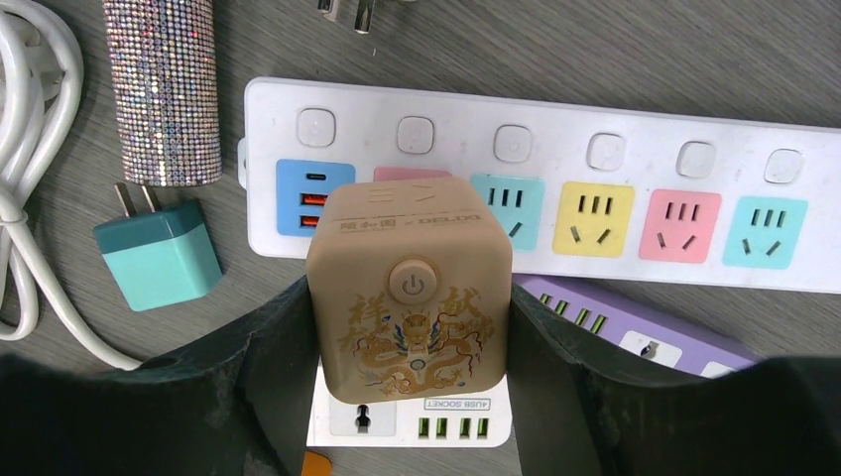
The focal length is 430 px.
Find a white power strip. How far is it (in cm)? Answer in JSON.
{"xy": [669, 198], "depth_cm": 19.4}
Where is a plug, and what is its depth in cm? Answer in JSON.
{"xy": [156, 248], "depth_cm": 19.4}
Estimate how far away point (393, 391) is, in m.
0.13
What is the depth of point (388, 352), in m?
0.12
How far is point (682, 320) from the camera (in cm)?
23.9
